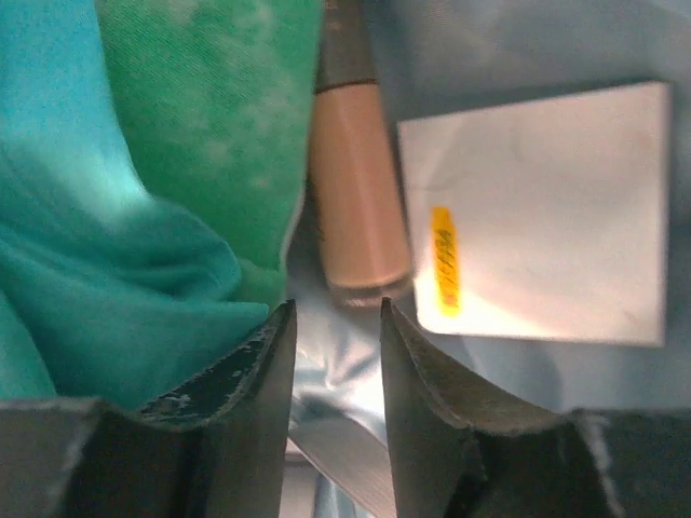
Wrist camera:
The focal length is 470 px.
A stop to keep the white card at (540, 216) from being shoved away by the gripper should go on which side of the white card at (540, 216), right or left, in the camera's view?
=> right
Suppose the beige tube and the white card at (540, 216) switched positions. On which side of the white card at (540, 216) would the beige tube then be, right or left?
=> right
